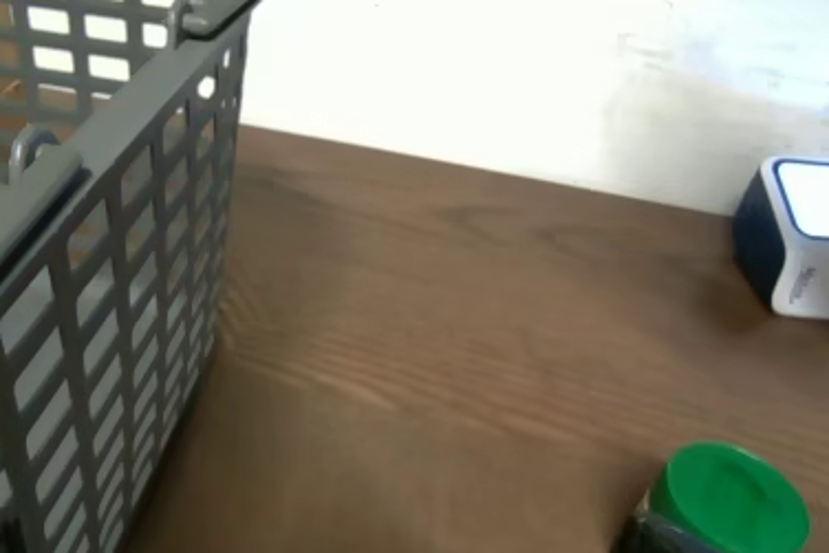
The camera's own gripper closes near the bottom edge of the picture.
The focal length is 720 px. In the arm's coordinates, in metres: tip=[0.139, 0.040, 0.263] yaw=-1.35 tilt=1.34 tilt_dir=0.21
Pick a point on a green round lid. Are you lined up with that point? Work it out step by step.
Green round lid: pixel (728, 496)
Spot straight below the gripper: below the image
Offset right in the image ≈ 0.216 m
Offset up in the image ≈ 0.155 m
Image right, in the arm's axes = (cos(yaw), sin(yaw)) = (cos(-1.35), sin(-1.35)) = (0.219, -0.976)
Image up, in the arm's axes = (-sin(yaw), cos(yaw)) = (0.976, 0.219)
Move = offset right · image right + offset up · image up = 0.216 · (0.219, -0.976) + 0.155 · (0.976, 0.219) = (0.199, -0.177) m
New position = tip + move = (0.139, 0.040) + (0.199, -0.177) = (0.338, -0.137) m
Length of the move = √(0.199² + (-0.177)²) = 0.266 m
Lined up (within 0.02 m)? 0.266 ≥ 0.02, so no
